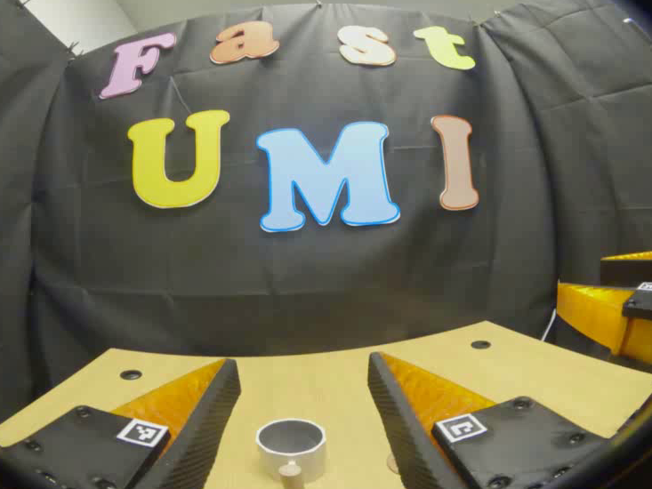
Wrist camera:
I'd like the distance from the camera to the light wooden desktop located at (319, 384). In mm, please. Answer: Its depth is about 541 mm.
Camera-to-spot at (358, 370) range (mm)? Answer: Roughly 600 mm.
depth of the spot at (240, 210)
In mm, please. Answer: Estimated at 654 mm.
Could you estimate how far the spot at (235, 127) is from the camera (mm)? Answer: 631 mm.
